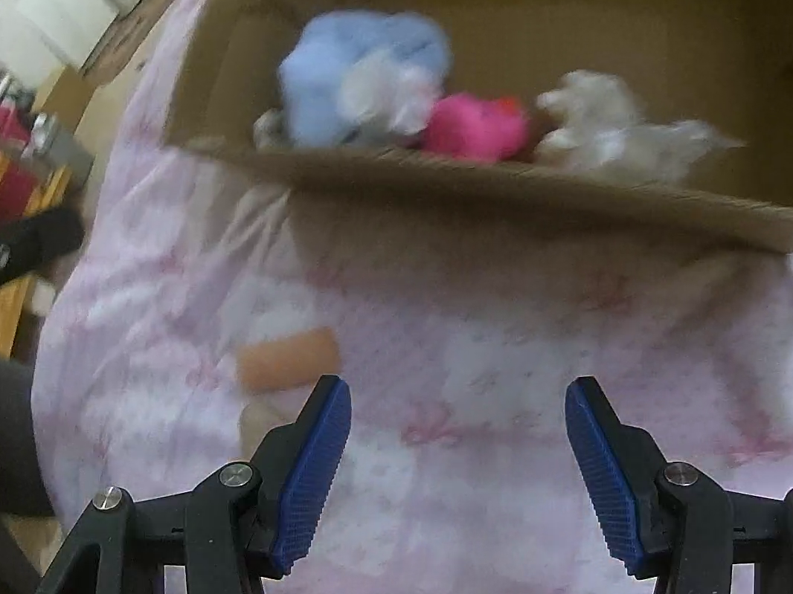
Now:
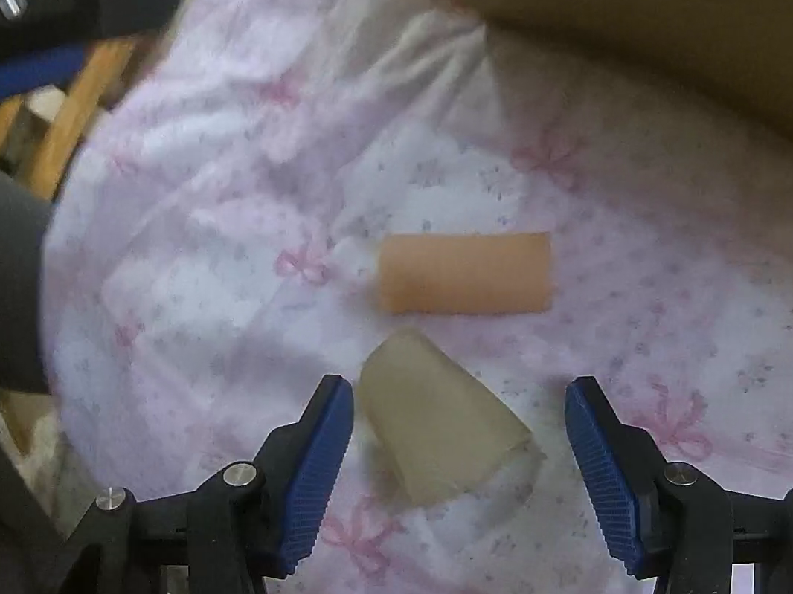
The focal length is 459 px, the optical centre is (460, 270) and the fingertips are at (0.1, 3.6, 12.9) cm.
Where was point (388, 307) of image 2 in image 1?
[251, 392]
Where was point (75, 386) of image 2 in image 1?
[69, 494]
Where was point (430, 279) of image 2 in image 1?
[271, 369]
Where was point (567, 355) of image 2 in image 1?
[355, 397]
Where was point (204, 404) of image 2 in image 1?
[158, 478]
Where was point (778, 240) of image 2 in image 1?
[484, 287]
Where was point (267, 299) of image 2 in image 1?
[185, 403]
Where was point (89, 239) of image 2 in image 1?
[63, 387]
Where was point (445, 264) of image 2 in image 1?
[278, 358]
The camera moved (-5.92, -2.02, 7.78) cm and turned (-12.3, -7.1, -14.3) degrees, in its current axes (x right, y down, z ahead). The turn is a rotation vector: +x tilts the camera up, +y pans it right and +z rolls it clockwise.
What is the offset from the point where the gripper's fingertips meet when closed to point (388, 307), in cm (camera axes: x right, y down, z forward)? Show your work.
In image 1: (251, 392)
Lens distortion: too large to triangulate
Depth: about 13.3 cm
Right of the camera = (x - centre x) * depth / focal length = (388 - 460) * 13.3 / 459 = -2.1 cm
Down from the camera = (y - centre y) * depth / focal length = (307 - 270) * 13.3 / 459 = 1.1 cm
Offset = (right, down, depth) - fingertips = (-2.1, 1.1, 13.3) - (0.1, 3.6, 12.9) = (-2.2, -2.5, 0.4) cm
If I closed now, would that point be between the fingertips? no
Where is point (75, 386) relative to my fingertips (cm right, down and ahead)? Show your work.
In image 1: (69, 494)
Lens distortion: too large to triangulate
Depth: about 15.7 cm
Right of the camera: about -18.5 cm
Down from the camera: about 5.5 cm
Offset = (right, down, depth) - fingertips = (-18.5, 5.5, 15.7) - (0.1, 3.6, 12.9) = (-18.6, 1.9, 2.8) cm
If I closed now, would that point be between the fingertips? no
